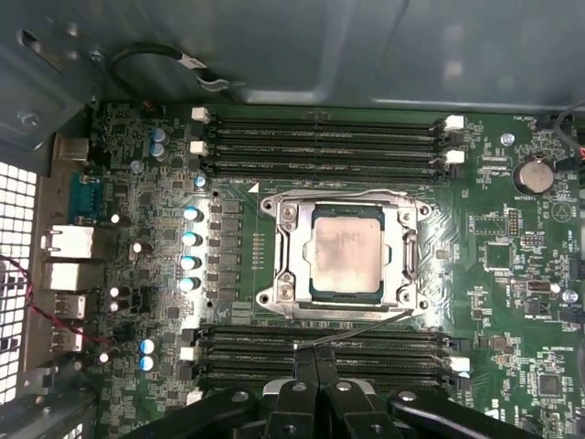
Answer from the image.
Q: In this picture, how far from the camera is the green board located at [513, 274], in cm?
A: The green board located at [513, 274] lies at roughly 21.5 centimeters from the camera.
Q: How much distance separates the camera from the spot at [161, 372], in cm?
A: Relative to the camera, the spot at [161, 372] sits at a depth of 21.0 centimeters.
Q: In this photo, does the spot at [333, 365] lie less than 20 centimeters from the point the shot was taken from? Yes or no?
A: yes
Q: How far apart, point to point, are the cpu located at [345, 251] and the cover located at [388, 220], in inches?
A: In the real scene, the cpu located at [345, 251] and the cover located at [388, 220] are separated by 1.2 inches, point to point.
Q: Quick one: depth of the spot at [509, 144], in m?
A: In camera coordinates, the spot at [509, 144] has a depth of 0.222 meters.
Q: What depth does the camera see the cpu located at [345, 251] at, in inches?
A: The cpu located at [345, 251] lies at roughly 8.2 inches from the camera.
